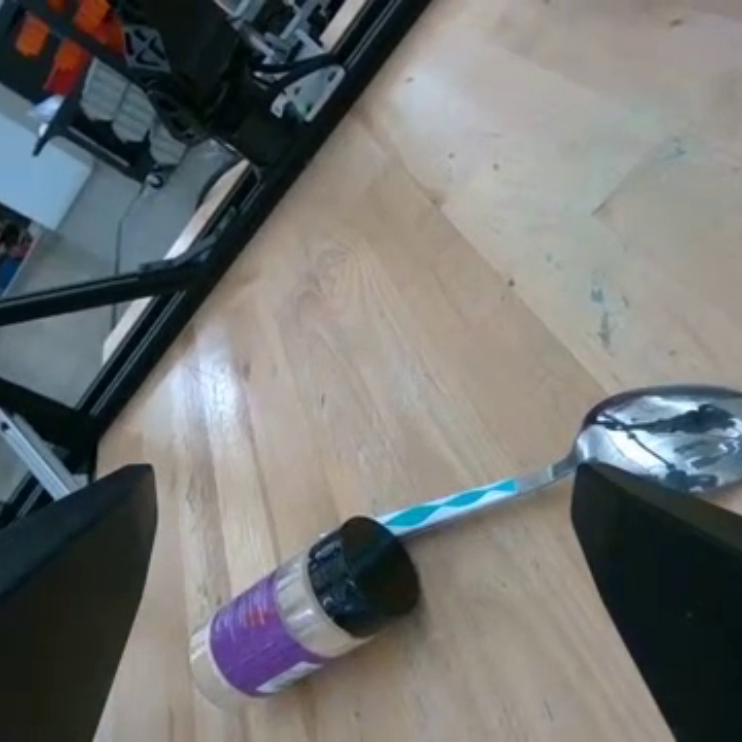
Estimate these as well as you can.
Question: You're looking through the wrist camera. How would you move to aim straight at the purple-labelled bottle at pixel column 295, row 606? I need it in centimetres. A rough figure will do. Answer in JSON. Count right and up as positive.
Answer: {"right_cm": -1, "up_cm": -13}

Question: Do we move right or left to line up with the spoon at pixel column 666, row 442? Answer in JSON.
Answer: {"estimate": "right"}

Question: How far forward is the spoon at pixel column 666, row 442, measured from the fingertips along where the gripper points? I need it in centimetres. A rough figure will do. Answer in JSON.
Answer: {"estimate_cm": 10}

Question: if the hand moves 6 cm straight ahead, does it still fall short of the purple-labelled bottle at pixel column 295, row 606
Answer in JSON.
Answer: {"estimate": true}

